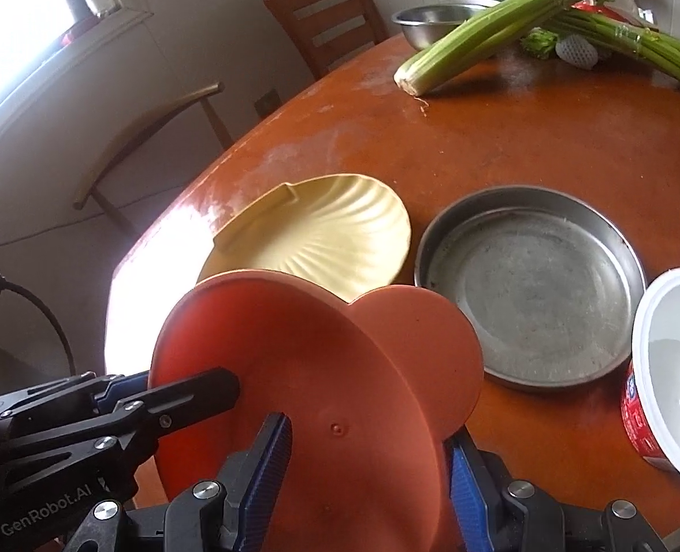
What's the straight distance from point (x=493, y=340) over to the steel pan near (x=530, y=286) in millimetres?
Approximately 44 millimeters.
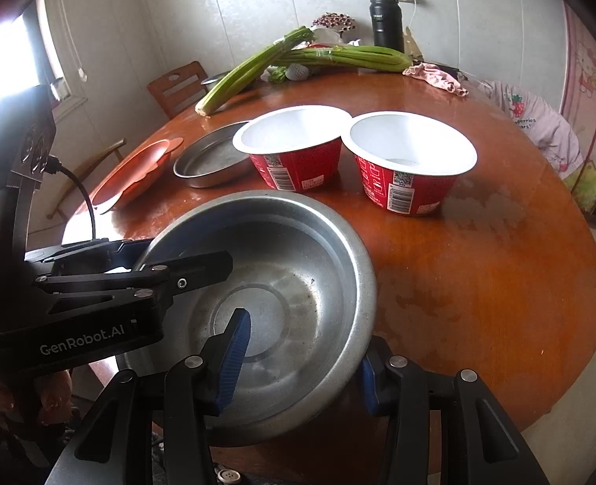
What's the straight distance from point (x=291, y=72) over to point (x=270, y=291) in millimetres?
Approximately 607 millimeters.
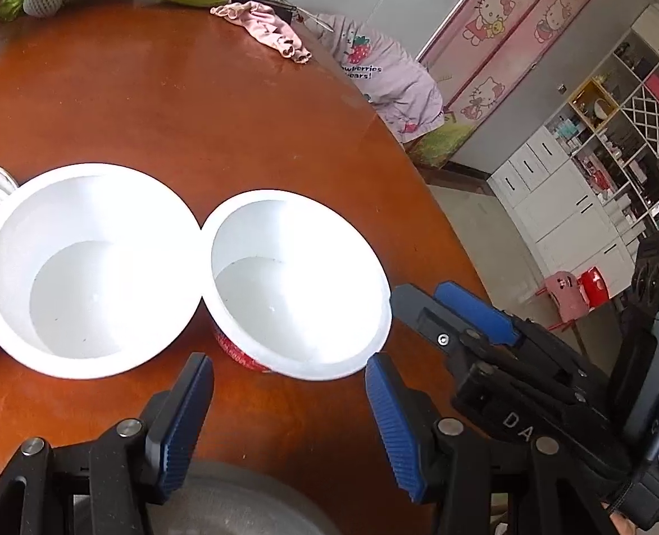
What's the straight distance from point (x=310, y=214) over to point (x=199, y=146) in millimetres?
Approximately 131 millimeters.
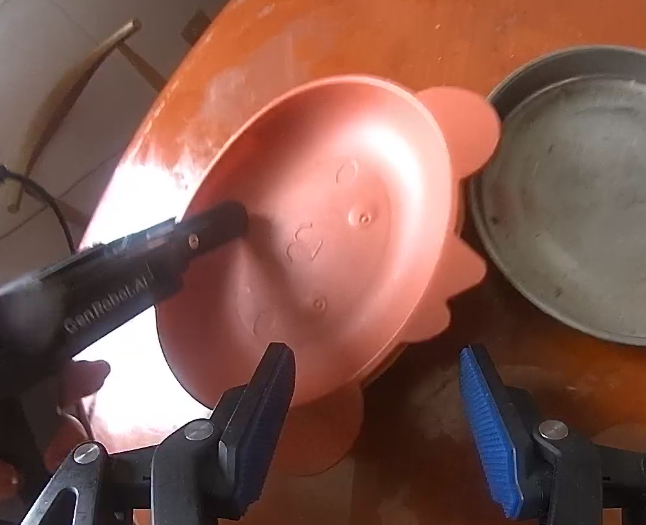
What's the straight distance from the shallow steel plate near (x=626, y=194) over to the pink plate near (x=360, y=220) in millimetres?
Approximately 112 millimeters.
